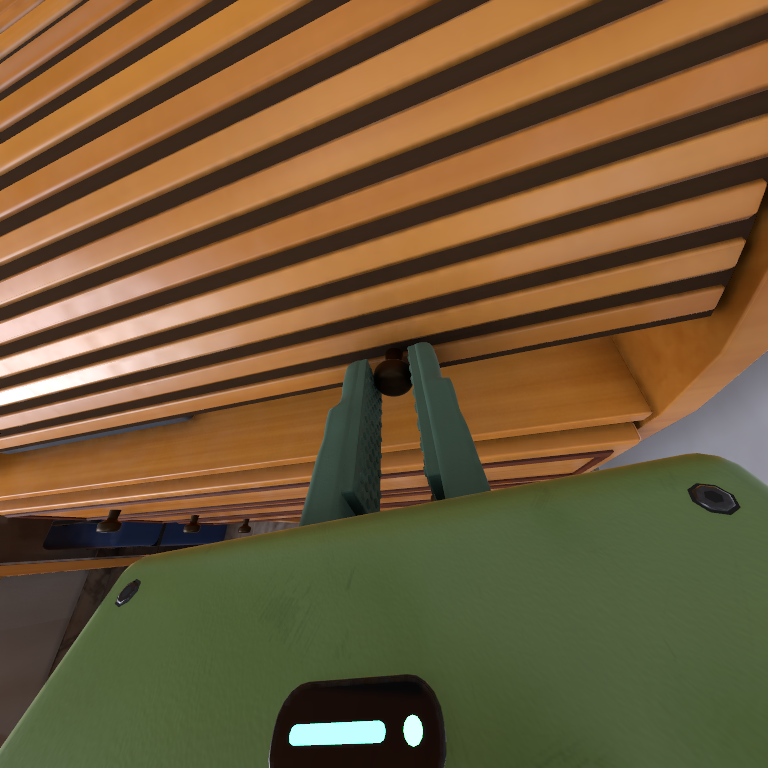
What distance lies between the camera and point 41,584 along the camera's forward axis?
88.7 cm

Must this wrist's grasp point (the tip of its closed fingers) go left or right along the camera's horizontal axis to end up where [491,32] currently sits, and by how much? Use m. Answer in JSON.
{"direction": "right", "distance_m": 0.027}

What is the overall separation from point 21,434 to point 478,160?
13.36 inches

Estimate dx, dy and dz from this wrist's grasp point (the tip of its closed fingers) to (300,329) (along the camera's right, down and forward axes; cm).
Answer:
(-4.5, -1.2, -1.2)

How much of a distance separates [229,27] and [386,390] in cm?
14.1

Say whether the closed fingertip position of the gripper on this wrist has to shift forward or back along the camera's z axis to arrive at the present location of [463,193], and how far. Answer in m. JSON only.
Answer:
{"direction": "back", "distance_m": 0.045}

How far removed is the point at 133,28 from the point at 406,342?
0.159 meters

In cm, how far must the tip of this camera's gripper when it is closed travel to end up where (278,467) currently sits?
16.0

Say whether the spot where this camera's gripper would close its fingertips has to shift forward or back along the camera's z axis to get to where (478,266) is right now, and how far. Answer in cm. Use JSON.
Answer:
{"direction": "back", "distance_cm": 3.6}

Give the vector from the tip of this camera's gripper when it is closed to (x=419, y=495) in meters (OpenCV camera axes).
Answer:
(0.039, 0.153, 0.200)

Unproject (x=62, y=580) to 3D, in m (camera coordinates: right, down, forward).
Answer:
(-1.076, 0.658, 0.932)

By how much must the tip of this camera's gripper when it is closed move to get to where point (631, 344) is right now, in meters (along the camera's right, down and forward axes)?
(0.150, -0.010, 0.028)

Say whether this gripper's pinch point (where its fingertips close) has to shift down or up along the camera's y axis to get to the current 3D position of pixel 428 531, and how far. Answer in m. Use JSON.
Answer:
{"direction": "down", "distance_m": 0.037}

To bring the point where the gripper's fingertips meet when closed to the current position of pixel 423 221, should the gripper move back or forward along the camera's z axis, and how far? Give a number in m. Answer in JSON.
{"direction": "back", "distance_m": 0.040}

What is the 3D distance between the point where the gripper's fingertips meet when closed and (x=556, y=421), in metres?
0.116

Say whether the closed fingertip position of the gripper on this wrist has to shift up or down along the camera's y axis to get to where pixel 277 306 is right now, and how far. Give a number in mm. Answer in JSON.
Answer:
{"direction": "up", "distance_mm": 22}

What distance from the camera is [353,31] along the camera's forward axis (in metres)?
0.090

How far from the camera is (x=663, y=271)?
4.11 inches

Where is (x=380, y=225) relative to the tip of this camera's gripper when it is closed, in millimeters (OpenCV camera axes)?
(-6, -47, -37)

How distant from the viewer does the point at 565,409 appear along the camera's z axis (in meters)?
0.178
